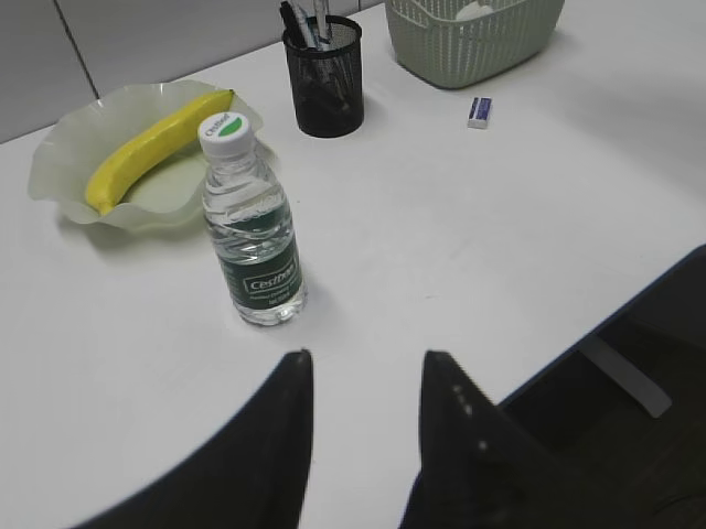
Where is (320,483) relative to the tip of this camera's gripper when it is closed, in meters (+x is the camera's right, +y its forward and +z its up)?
(-0.023, 0.220, -0.114)

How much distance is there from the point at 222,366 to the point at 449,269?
19.7cm

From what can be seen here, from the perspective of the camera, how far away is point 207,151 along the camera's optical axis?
0.318 m

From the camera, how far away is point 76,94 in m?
0.639

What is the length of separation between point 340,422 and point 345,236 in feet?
0.572

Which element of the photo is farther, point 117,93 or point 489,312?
point 117,93

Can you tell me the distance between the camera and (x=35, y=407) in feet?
1.274

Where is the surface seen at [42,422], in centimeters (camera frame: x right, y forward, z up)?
(-21.6, 38.0, -12.4)

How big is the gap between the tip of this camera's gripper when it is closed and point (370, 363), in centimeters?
28.1

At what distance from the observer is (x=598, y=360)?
116.7 cm

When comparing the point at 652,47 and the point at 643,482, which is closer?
the point at 652,47

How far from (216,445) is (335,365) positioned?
1.057 feet

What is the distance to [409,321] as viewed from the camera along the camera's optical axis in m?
0.419

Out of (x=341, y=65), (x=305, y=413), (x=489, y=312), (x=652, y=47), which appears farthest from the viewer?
(x=652, y=47)

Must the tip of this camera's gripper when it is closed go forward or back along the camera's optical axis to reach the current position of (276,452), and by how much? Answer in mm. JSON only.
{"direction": "back", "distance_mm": 40}

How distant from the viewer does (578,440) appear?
3.540 feet

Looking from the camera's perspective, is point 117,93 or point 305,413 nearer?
point 305,413

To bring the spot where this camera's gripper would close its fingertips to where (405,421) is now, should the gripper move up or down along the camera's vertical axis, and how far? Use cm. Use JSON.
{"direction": "down", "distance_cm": 8.4}

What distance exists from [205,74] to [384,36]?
0.244m

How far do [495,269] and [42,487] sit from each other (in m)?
0.358

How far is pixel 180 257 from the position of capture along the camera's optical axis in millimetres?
480

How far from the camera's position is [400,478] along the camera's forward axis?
0.339m

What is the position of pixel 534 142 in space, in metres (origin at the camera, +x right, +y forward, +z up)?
(0.186, 0.561, 0.104)

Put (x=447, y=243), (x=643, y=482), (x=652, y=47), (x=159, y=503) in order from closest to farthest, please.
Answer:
(x=159, y=503) → (x=447, y=243) → (x=652, y=47) → (x=643, y=482)

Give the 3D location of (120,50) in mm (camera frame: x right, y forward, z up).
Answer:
(-274, 644, 228)

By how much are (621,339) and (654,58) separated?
0.757 meters

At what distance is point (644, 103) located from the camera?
59.7cm
